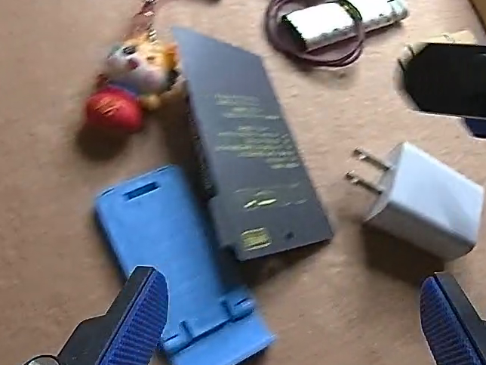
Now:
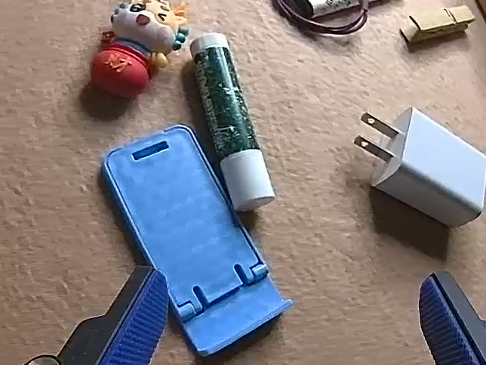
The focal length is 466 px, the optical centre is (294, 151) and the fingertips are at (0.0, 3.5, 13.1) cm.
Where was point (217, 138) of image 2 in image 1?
[207, 177]
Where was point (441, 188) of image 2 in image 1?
[432, 223]
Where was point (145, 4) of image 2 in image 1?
[137, 46]
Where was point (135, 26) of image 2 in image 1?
[126, 70]
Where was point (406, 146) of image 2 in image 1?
[396, 181]
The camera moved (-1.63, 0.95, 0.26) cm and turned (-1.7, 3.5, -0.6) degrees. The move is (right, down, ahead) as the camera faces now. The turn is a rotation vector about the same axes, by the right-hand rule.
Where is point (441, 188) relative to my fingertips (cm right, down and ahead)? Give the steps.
In image 1: (432, 223)
Lens distortion: small
With the camera's turn undone = (432, 223) rotated by (1.7, -3.5, 0.6) degrees = (400, 209)
Disparity in x = 400 - 441 = -41 px
Pixels from centre = 400 - 294 = 106 px
Depth = (focal length * move right - pixels from centre * move ahead) / disparity = (466 * (-1.63) - 106 * 0.26) / (-41) = (-759.58 - 27.56) / (-41) = -787.14 / (-41) = 19.2 cm
Right of the camera ~ 6.3 cm
Down from the camera ~ 1.6 cm
From the fingertips = (right, down, depth) - fingertips = (6.3, 1.6, 19.2) - (0.0, 3.5, 13.1) = (6.3, -1.9, 6.1) cm
Between the fingers? no
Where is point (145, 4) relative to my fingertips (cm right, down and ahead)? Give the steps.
In image 1: (137, 46)
Lens distortion: noticeable, but triangulation still works here
With the camera's turn undone = (137, 46) rotated by (1.7, -3.5, 0.6) degrees = (105, 27)
Disparity in x = 105 - 145 = -40 px
Pixels from centre = 105 - 294 = -189 px
Depth = (focal length * move right - pixels from centre * move ahead) / disparity = (466 * (-1.63) - (-189) * 0.26) / (-40) = (-759.58 - (-49.14)) / (-40) = -710.44 / (-40) = 17.8 cm
Right of the camera ~ -6.1 cm
Down from the camera ~ -6.0 cm
From the fingertips = (right, down, depth) - fingertips = (-6.1, -6.0, 17.8) - (0.0, 3.5, 13.1) = (-6.1, -9.5, 4.7) cm
Between the fingers? no
